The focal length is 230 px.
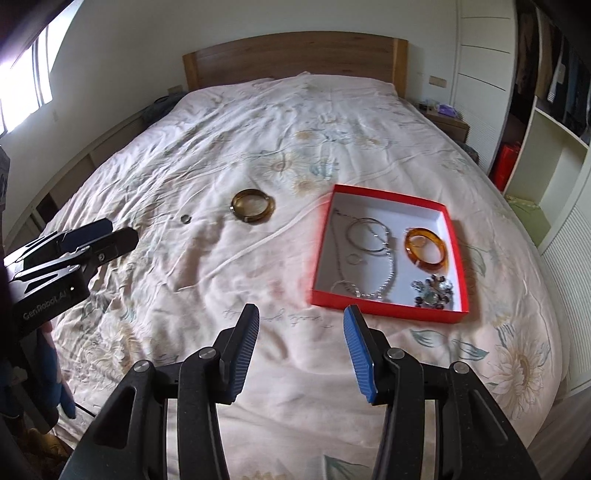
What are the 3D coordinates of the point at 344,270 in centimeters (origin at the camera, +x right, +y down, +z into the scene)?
(5.9, 2.6, 31.1)

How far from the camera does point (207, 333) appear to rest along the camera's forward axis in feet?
0.85

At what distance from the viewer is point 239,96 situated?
1138 millimetres

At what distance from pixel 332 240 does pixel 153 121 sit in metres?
2.07

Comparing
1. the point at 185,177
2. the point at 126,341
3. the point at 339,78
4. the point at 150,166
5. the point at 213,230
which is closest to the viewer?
the point at 126,341

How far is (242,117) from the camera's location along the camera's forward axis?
80.8 centimetres

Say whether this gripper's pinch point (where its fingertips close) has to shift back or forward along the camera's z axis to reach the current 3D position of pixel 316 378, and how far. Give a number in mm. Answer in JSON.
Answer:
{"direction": "forward", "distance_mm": 75}

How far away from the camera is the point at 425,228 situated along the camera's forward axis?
0.34 m

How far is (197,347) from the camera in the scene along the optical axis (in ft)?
0.81

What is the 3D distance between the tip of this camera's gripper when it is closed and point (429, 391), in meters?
0.08

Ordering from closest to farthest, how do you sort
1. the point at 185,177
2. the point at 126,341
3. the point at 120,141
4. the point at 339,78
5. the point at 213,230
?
the point at 126,341
the point at 213,230
the point at 185,177
the point at 339,78
the point at 120,141

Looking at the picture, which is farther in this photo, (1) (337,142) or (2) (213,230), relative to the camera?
(1) (337,142)

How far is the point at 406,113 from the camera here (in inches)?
35.08

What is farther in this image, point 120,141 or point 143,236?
point 120,141

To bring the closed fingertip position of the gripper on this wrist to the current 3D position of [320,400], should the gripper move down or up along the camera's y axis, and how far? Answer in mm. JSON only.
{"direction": "down", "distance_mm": 106}

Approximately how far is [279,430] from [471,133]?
2.05 metres

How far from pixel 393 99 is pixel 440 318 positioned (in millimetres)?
1353

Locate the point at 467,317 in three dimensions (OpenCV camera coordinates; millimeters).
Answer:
(230, 91, 243)

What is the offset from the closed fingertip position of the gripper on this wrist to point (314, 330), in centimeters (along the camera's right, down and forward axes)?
(1.4, 5.4, 12.1)

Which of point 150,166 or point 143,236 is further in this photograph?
point 150,166

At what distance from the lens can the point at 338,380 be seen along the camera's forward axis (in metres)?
0.20

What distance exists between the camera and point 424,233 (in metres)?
0.34

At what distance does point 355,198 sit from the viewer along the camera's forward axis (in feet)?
1.25

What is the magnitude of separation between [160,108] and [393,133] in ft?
6.24

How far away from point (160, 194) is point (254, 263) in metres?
0.32

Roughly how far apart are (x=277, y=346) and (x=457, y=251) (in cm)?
28.2

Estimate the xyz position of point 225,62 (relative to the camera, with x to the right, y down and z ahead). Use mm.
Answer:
(-626, -1569, 1327)
